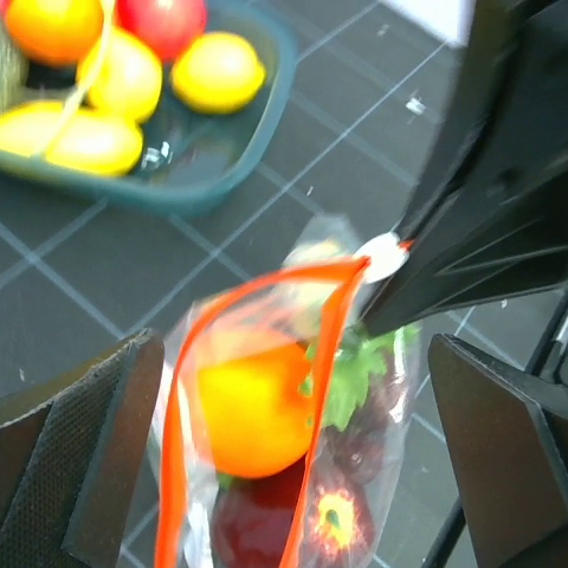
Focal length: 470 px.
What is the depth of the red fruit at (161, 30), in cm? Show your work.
True size ≈ 6.5 cm
Opposite edges: (129, 30), (202, 30)
Apparent size = 202 - 129 = 73 px
Depth = focal length * true size / apparent size = 470 * 6.5 / 73 = 41.8 cm
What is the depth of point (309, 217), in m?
0.460
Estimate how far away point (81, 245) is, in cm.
40.2
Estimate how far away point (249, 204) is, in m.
0.452
